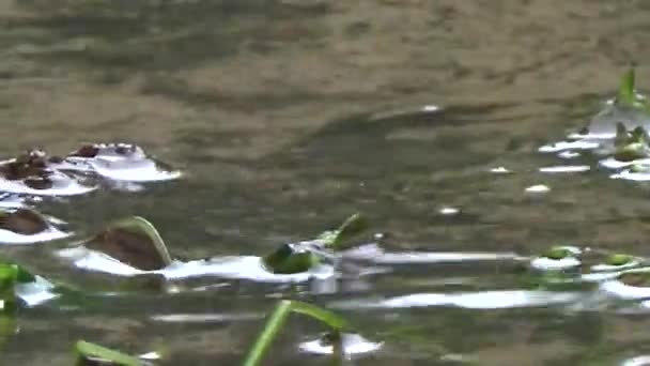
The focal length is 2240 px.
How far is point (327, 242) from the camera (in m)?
1.001
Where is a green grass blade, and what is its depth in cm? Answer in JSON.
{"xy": [319, 315], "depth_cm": 86.4}
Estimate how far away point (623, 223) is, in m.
1.024
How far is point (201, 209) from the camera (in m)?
1.074
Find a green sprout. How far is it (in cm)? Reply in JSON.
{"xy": [313, 248], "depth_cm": 99.6}
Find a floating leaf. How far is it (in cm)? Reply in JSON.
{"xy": [133, 244], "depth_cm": 98.8}
